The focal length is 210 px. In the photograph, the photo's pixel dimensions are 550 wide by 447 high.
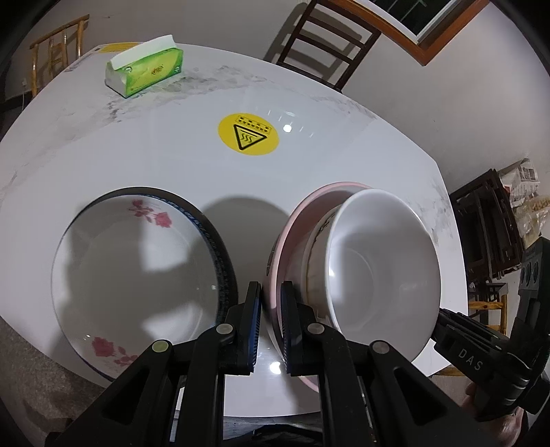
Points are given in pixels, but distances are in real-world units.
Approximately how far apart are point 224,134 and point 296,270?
0.253 m

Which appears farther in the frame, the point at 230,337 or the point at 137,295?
the point at 137,295

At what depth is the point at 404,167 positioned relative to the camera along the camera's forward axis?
0.462 m

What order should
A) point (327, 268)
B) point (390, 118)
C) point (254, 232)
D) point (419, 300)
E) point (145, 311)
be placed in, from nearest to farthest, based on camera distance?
1. point (327, 268)
2. point (419, 300)
3. point (145, 311)
4. point (254, 232)
5. point (390, 118)

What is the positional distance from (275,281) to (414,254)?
0.117 meters

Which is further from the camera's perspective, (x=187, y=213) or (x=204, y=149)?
(x=204, y=149)

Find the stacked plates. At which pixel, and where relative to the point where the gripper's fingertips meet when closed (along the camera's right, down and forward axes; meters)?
(137,271), offset (-0.137, 0.004, 0.048)

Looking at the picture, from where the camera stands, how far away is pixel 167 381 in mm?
51

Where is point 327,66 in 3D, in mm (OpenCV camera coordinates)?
(280, -885, 833)

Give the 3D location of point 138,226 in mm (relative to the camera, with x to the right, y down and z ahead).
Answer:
(-136, -7, 180)

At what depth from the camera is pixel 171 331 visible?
0.170 meters

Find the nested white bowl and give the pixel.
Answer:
(381, 271)

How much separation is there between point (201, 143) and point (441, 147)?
1.770m

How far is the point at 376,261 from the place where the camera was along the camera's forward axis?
6.35 inches

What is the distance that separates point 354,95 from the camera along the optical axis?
0.972m

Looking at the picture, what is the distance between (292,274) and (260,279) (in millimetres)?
118

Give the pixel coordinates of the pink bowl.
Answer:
(278, 268)

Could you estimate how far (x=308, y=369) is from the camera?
0.208 ft

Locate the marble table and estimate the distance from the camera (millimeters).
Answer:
(172, 144), 248 millimeters

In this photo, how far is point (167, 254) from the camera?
190 mm

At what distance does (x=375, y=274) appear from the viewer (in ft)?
0.530
